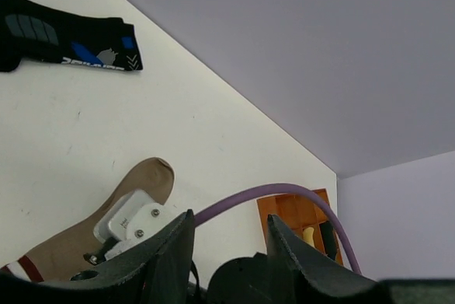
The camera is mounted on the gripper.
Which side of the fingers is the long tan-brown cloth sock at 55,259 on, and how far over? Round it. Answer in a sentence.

For the fingers to line up with the long tan-brown cloth sock at 55,259, the hand should shift 0.23m to the left.

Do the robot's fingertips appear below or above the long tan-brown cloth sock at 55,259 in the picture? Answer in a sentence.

In the picture, the robot's fingertips are above the long tan-brown cloth sock at 55,259.

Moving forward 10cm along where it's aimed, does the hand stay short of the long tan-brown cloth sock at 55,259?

no

